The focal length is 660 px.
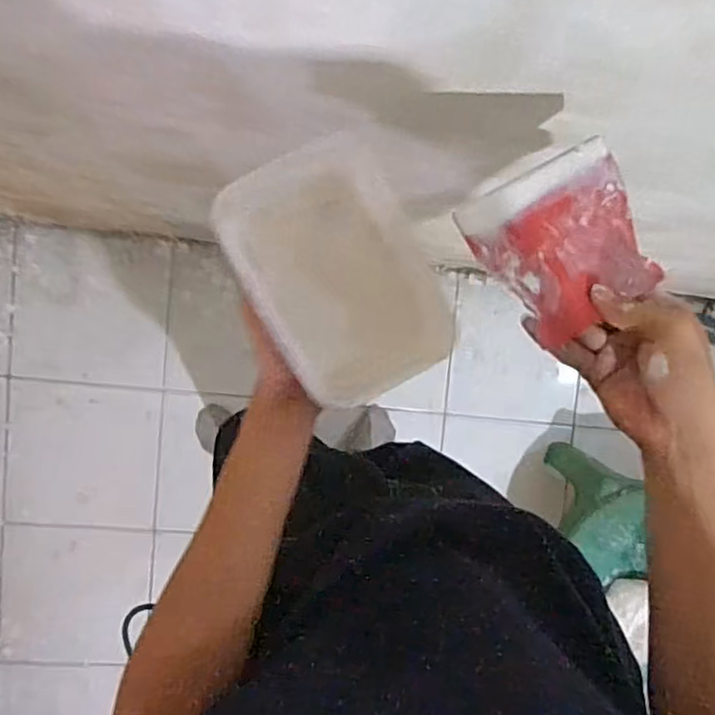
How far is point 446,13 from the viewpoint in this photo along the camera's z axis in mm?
411

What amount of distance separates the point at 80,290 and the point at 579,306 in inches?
47.35

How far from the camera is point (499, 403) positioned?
1.454 metres

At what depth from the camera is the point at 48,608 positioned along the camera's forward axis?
4.636 feet

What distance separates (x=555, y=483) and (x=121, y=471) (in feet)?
3.152

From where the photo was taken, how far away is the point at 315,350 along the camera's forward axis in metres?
0.500

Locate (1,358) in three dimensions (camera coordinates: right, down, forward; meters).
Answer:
(-0.702, 0.011, 1.353)

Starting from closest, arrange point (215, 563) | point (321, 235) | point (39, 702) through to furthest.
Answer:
point (215, 563) → point (321, 235) → point (39, 702)

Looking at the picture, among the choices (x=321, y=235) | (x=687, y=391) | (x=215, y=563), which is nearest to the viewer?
(x=687, y=391)

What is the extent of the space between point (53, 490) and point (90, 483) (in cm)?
7.2

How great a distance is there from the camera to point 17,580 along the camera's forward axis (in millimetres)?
1394

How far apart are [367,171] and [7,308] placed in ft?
3.631

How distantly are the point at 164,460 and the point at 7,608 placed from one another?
1.465 feet

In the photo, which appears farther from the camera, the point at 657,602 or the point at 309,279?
the point at 309,279

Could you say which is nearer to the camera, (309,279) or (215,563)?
(215,563)

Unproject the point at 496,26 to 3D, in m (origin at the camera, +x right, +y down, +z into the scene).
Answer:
(0.085, -0.196, 0.416)

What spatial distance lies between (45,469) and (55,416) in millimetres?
116

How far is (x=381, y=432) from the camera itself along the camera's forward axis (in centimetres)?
140.6

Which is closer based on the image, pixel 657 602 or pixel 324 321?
pixel 657 602

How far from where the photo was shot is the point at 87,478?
143.5cm

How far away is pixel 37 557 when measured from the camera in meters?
1.404

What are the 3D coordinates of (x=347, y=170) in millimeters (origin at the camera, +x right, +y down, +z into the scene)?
(-5, -131, 488)

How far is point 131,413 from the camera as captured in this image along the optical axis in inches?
57.08
